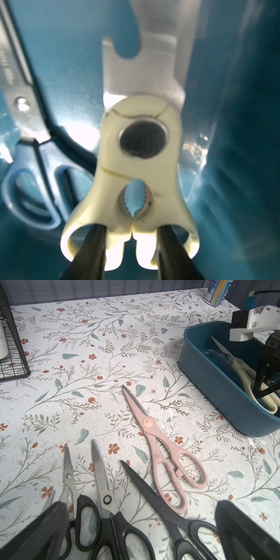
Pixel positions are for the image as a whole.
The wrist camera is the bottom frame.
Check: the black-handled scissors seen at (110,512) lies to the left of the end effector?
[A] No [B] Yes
B
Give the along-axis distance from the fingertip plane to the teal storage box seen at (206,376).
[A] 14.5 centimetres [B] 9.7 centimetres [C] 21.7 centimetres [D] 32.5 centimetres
C
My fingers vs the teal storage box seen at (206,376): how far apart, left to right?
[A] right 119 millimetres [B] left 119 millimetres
A
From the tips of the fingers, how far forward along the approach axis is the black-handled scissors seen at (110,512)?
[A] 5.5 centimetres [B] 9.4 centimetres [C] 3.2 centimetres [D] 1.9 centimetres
A
